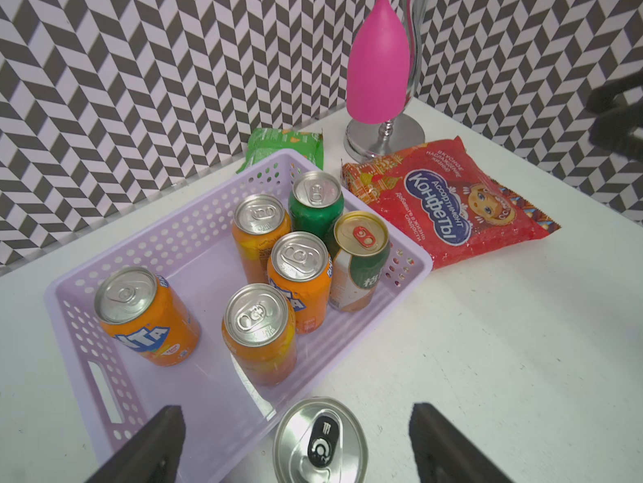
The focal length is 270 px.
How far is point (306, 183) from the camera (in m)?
0.319
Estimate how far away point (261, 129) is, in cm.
51.1
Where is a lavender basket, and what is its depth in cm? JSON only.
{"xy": [184, 248], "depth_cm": 38.5}
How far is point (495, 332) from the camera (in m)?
0.338
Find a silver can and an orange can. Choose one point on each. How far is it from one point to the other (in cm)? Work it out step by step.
Silver can: pixel (321, 451), depth ≈ 16.3 cm
Orange can: pixel (141, 310), depth ≈ 23.8 cm
Offset in the image plane ≈ 15.8 cm
Depth offset = 23.8 - 16.3 = 7.5 cm
Straight-line distance = √(offset in the image plane² + depth offset²) = √(15.8² + 7.5²) = 17.5 cm
